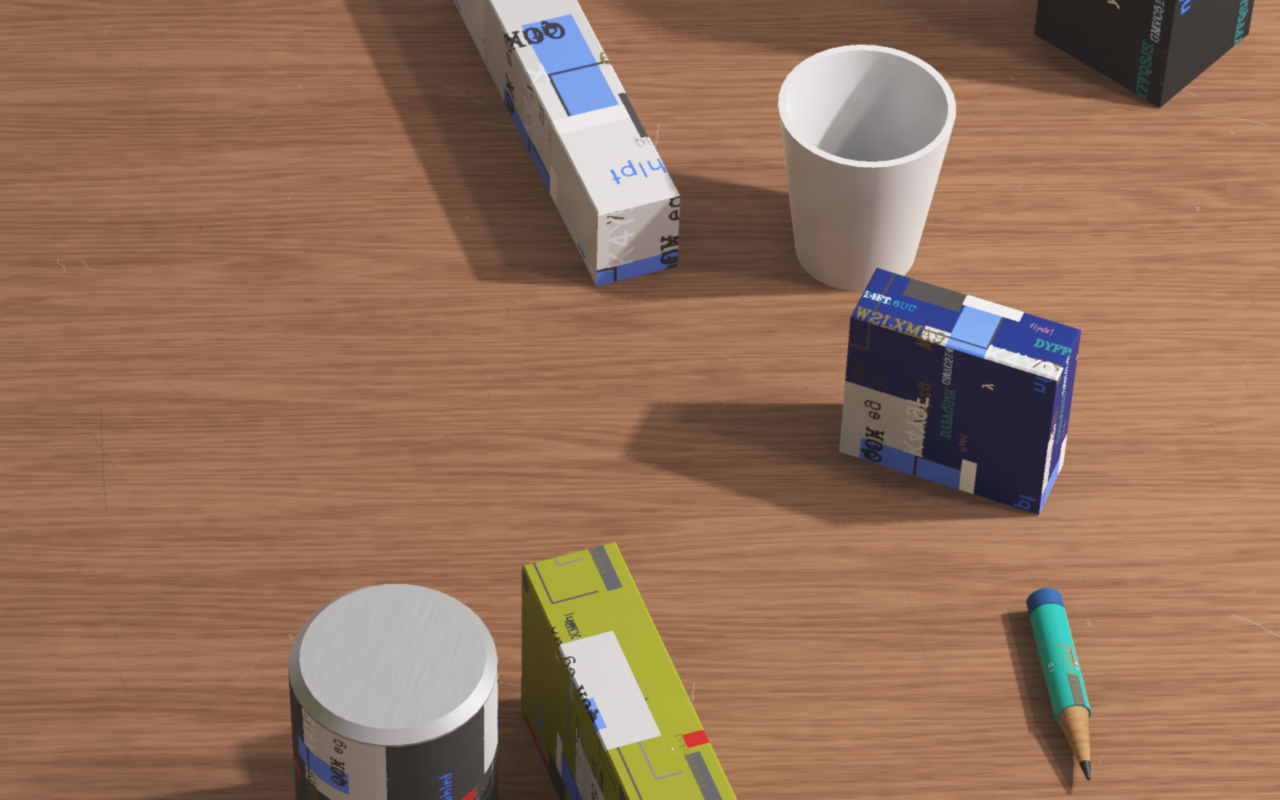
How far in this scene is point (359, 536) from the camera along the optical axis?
5.770 feet

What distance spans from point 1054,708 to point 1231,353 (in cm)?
21.5

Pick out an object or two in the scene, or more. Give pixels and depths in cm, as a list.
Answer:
- cup (862, 159): 187.1 cm
- box (958, 390): 174.2 cm

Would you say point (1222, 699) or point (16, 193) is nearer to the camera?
point (1222, 699)

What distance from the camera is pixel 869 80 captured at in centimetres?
184.6

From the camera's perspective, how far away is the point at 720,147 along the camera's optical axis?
1.914 m

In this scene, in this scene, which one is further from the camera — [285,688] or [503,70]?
[503,70]

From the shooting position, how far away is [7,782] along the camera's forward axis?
65.81 inches

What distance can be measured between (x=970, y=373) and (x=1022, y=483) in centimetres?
5.9

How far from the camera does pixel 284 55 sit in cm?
194.7

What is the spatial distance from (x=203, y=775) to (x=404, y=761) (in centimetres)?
14.2

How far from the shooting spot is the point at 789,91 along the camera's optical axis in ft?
5.976

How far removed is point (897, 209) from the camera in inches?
71.50

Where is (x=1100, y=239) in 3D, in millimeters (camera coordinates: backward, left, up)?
(-1881, -195, 68)

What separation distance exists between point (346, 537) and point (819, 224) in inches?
9.40

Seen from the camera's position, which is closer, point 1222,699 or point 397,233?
point 1222,699

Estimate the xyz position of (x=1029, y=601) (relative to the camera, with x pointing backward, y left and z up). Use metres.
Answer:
(-1.731, -0.151, -0.078)

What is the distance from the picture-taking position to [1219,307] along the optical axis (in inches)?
73.04
